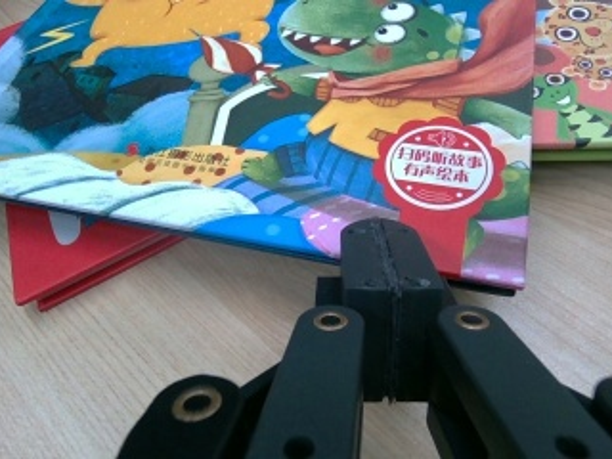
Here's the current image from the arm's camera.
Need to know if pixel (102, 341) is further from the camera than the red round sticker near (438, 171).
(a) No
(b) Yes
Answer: b
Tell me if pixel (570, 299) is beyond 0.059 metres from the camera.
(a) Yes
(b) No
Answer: a
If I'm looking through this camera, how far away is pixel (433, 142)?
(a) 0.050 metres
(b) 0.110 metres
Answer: b
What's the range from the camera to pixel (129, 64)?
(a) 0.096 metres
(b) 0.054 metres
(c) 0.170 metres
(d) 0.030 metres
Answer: c
